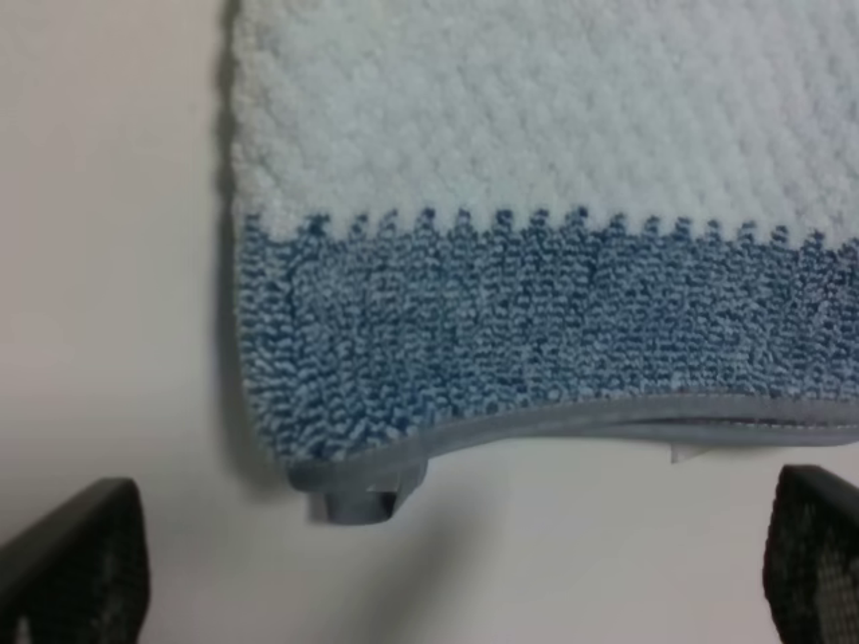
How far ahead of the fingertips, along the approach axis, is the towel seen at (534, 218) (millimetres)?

60

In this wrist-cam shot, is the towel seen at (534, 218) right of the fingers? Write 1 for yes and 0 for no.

1

